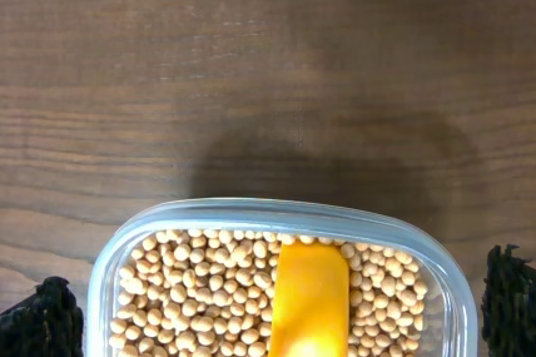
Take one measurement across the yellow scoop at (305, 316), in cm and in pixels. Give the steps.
True size: about 3.2 cm
Endpoints: (273, 313), (347, 322)
Size in pixels = sqrt((347 - 273)^2 + (322 - 313)^2) = 75 px
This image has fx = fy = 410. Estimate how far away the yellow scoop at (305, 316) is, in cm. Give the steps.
Depth = focal length * true size / size in pixels = 410 * 3.2 / 75 = 17.5 cm
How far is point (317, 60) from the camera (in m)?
0.225
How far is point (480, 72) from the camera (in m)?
0.216
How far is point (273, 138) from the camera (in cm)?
23.1
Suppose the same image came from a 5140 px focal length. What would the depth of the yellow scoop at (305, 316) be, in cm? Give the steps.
Depth = focal length * true size / size in pixels = 5140 * 3.2 / 75 = 219.3 cm
